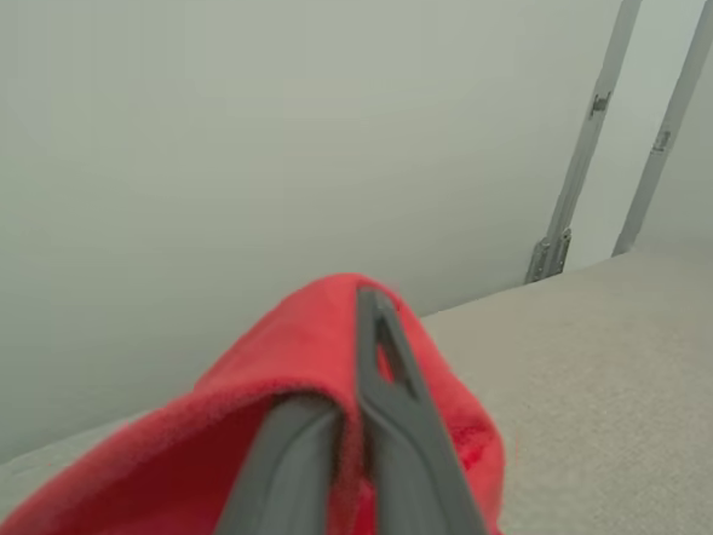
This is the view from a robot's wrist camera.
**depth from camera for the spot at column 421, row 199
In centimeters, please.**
90.4 centimeters

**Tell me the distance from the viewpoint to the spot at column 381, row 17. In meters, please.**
0.694 meters

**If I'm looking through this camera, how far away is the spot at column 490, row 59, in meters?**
0.851 meters

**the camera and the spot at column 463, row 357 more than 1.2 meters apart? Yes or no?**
No

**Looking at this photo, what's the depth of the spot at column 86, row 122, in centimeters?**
54.2 centimeters

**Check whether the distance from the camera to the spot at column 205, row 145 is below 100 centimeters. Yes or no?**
Yes

